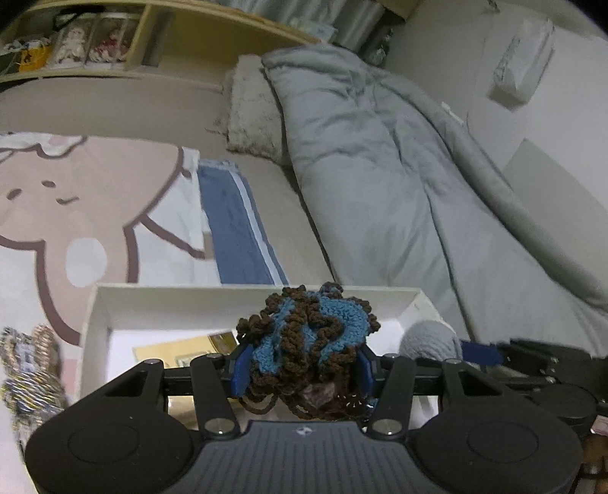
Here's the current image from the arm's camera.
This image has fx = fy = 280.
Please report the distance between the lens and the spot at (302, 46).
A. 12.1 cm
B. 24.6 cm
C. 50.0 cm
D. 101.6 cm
C.
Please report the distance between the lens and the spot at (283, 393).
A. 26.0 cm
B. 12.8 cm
B.
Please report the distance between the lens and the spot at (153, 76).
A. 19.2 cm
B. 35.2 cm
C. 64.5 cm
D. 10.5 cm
C.
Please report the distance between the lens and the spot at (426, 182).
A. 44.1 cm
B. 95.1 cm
A.
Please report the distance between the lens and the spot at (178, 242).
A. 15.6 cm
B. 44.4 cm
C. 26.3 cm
C.
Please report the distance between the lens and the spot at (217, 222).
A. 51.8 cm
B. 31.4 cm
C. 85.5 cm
B.
